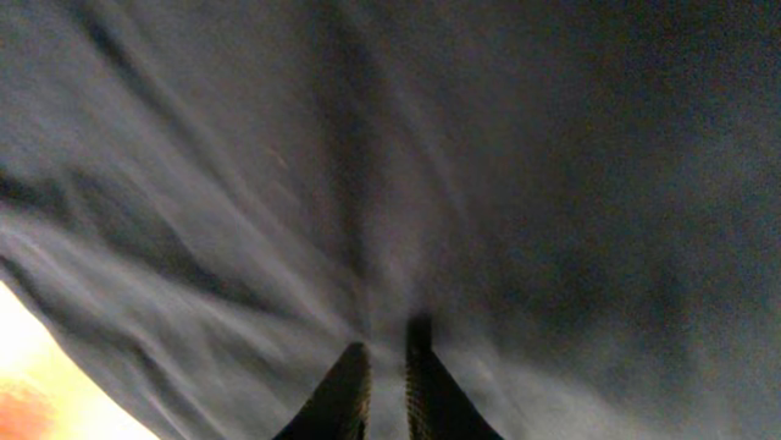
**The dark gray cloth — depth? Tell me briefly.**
The depth at the dark gray cloth is 9.7 cm.

